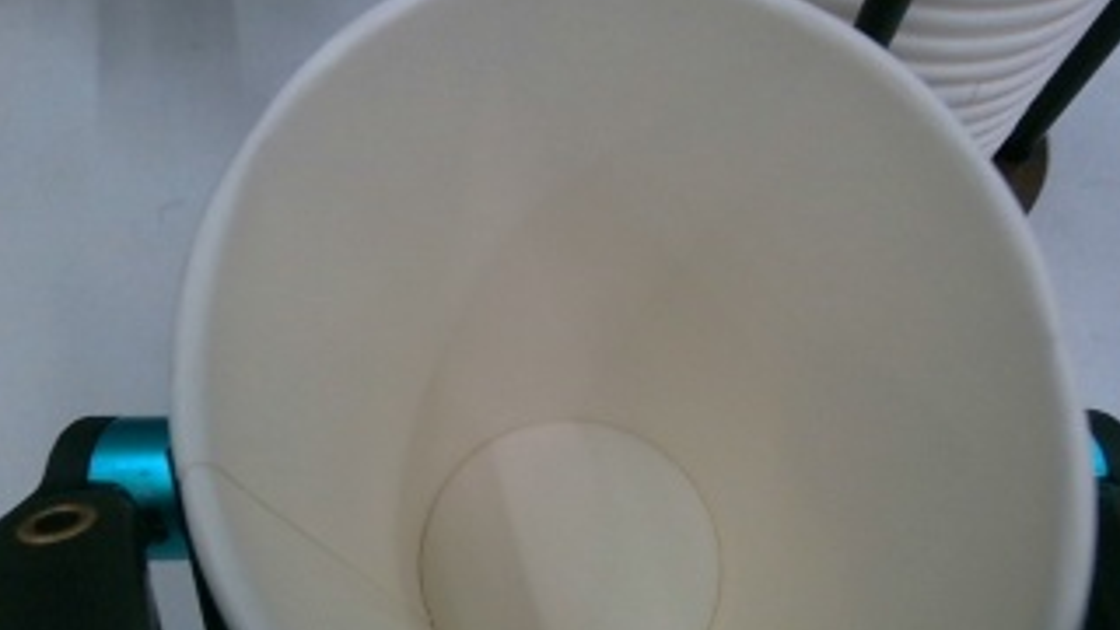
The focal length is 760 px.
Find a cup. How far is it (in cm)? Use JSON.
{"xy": [628, 407], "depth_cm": 12.9}
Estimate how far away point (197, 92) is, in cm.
20.5
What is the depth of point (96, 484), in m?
0.077
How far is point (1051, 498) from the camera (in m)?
0.067
